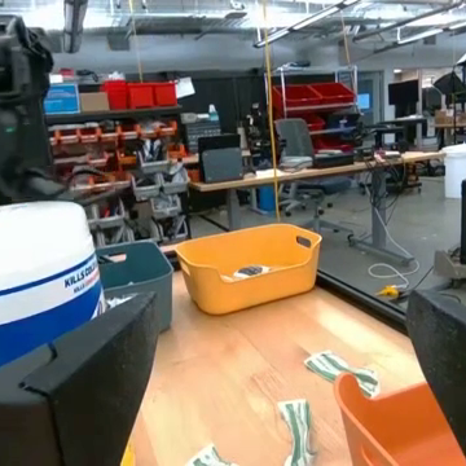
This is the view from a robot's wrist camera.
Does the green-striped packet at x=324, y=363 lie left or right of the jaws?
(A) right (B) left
(A) right
